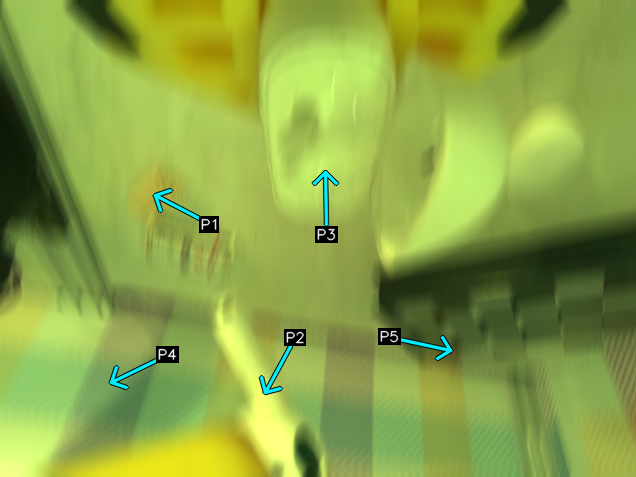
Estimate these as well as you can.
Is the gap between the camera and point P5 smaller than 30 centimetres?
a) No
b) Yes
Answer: a) No
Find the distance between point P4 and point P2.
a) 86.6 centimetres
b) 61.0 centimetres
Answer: b) 61.0 centimetres
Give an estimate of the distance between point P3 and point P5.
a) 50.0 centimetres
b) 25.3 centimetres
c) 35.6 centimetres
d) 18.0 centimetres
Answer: a) 50.0 centimetres
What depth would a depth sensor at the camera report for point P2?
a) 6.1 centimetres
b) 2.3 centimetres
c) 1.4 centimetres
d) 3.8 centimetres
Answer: a) 6.1 centimetres
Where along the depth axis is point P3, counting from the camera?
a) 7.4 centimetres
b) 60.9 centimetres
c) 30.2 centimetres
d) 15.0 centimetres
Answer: a) 7.4 centimetres
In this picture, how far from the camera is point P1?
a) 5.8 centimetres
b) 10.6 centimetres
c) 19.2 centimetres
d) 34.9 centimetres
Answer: d) 34.9 centimetres
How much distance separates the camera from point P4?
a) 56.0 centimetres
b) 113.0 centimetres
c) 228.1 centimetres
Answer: a) 56.0 centimetres
